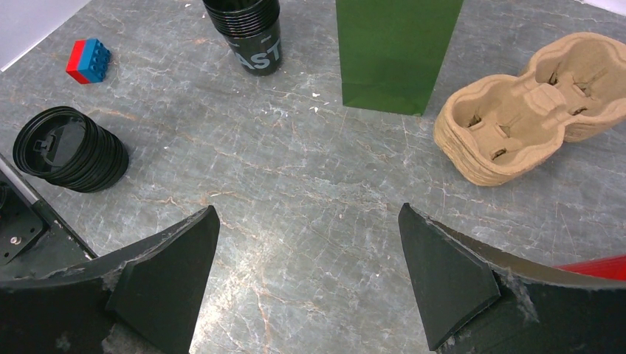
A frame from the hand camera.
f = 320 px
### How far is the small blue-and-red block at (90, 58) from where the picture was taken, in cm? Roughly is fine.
Around 50 cm.

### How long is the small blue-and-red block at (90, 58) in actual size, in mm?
It comes to about 76 mm.

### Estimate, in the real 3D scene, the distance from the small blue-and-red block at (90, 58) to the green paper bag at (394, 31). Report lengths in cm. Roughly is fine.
I get 47 cm.

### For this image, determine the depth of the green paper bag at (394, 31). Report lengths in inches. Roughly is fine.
The green paper bag at (394, 31) sits about 12 in away.

